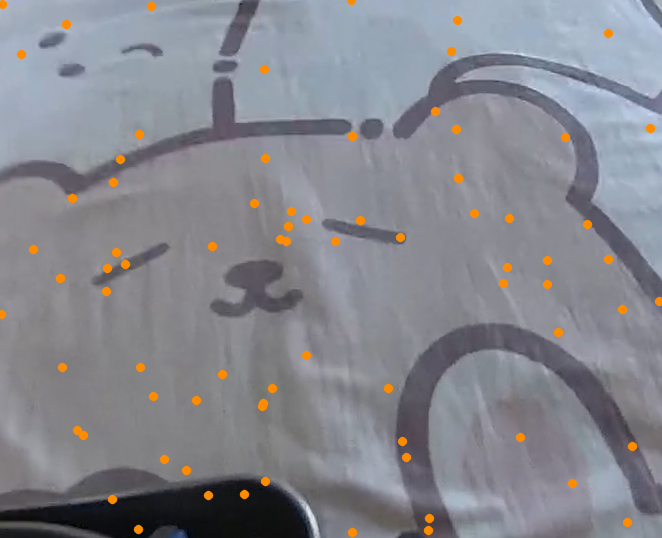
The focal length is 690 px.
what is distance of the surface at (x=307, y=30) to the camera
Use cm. 39.6 cm.
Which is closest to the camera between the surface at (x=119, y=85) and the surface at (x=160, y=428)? The surface at (x=160, y=428).
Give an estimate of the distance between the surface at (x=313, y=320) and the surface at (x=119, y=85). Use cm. 20.2 cm.
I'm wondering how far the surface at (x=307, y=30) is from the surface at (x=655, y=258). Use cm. 23.5 cm.
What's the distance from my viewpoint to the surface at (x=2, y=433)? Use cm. 24.8 cm.
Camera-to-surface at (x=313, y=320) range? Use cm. 27.2 cm.
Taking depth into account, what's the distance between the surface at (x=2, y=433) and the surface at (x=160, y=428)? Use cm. 6.8 cm.
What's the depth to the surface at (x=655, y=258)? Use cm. 28.4 cm.
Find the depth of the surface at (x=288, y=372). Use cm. 25.9 cm.
